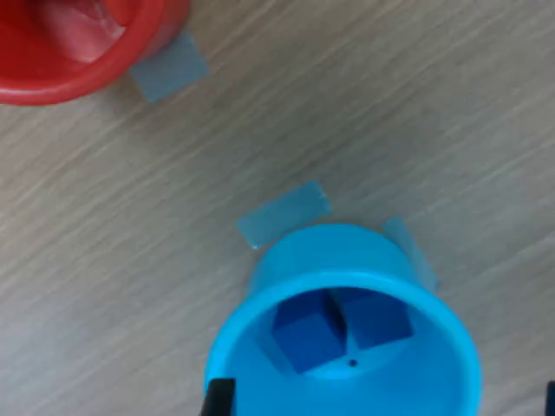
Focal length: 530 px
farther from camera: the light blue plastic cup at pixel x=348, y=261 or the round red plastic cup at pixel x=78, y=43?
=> The round red plastic cup.
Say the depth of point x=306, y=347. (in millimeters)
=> 233 mm.
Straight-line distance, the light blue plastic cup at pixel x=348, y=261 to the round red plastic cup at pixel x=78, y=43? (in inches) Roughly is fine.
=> 6 in.
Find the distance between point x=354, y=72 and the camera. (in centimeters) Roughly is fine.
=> 23 cm.
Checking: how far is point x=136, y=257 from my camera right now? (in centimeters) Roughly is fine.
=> 26 cm.
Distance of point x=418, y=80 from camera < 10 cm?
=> No.
